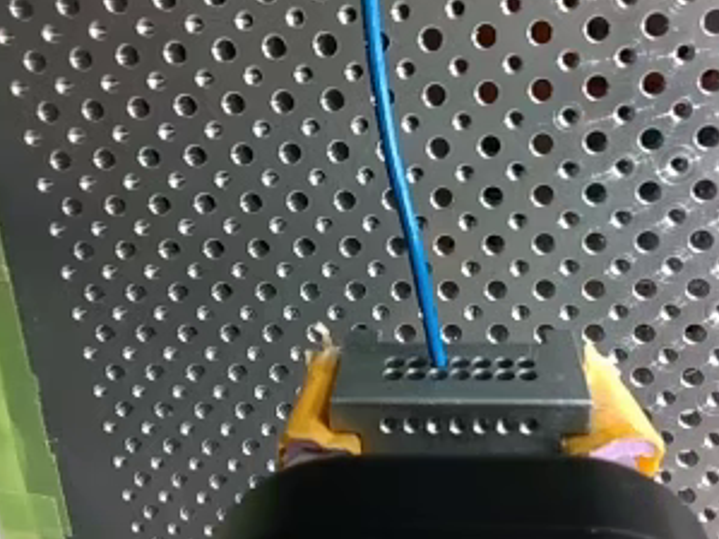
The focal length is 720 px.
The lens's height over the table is 27.9 cm.
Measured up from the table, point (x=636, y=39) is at 0.0 cm.
